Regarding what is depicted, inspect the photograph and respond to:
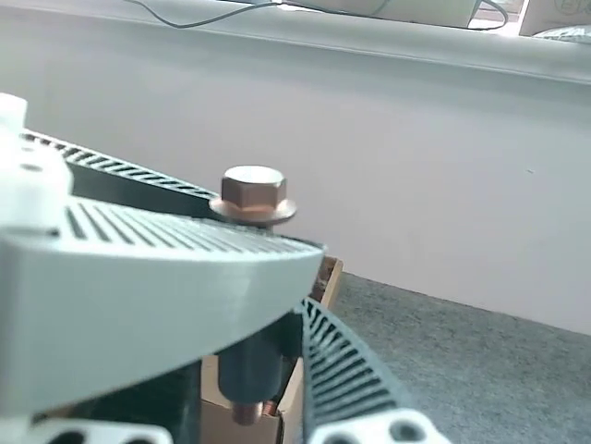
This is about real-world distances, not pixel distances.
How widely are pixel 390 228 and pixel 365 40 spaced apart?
19.0 centimetres

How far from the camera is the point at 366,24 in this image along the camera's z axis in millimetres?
386

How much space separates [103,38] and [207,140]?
16.7 centimetres

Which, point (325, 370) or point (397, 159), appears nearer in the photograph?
point (325, 370)

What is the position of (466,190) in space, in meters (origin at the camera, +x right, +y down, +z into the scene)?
(0.176, -0.023, 0.417)

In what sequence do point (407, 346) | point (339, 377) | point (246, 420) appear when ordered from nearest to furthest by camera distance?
point (339, 377)
point (246, 420)
point (407, 346)

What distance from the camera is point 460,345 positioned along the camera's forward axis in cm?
38.2

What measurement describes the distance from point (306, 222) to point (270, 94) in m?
0.145

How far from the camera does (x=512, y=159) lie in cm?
39.6

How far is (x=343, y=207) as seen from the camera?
462 millimetres

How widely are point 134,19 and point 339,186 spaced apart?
0.290 m

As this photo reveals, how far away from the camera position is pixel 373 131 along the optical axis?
16.87 inches

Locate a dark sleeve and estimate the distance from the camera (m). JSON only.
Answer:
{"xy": [254, 362], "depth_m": 0.111}

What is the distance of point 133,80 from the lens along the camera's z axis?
49.4cm

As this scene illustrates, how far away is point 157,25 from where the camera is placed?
462mm

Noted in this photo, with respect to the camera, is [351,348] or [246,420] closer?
[351,348]

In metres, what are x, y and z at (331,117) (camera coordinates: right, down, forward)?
(0.044, -0.100, 0.437)

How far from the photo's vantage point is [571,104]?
368 millimetres
